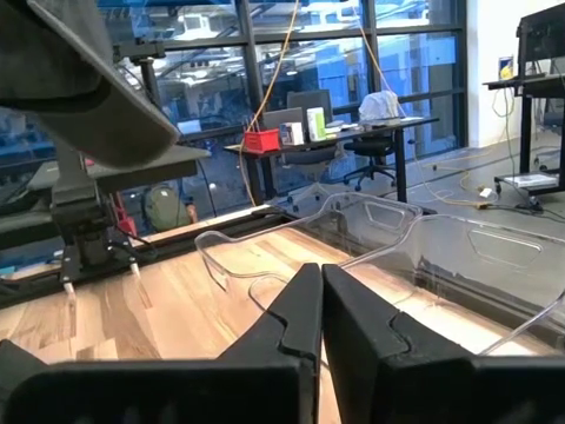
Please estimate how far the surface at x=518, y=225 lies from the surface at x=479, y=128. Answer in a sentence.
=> A string stretched from the surface at x=518, y=225 to the surface at x=479, y=128 would measure 9.2 feet.
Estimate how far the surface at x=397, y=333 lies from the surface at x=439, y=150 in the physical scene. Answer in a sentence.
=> The distance separating the surface at x=439, y=150 and the surface at x=397, y=333 is roughly 18.0 feet.
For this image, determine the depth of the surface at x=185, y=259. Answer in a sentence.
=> Relative to the camera, the surface at x=185, y=259 sits at a depth of 2.3 feet.
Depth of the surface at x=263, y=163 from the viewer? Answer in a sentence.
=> The distance from the camera to the surface at x=263, y=163 comes out to 9.5 feet.
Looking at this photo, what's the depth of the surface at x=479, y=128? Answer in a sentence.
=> The camera sees the surface at x=479, y=128 at a depth of 16.5 feet.
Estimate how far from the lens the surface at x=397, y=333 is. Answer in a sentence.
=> The z-distance from the camera to the surface at x=397, y=333 is 0.2 feet.
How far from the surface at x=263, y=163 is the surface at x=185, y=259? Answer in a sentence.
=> As the crow flies, the surface at x=185, y=259 to the surface at x=263, y=163 is 7.3 feet.
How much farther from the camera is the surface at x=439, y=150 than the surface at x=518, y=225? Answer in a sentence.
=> The front-to-back separation from the surface at x=518, y=225 back to the surface at x=439, y=150 is 7.9 feet.
